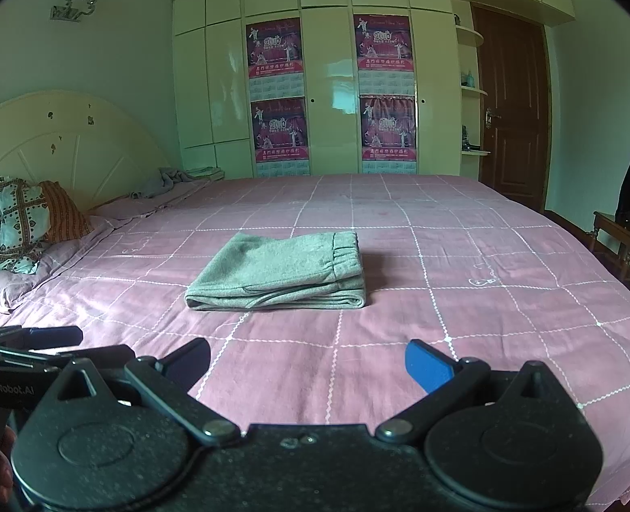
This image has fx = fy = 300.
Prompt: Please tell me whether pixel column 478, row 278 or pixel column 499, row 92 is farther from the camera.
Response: Pixel column 499, row 92.

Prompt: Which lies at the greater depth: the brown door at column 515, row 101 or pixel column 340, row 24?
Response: The brown door at column 515, row 101.

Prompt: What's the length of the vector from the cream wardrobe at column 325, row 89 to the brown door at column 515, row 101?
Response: About 5.4 ft.

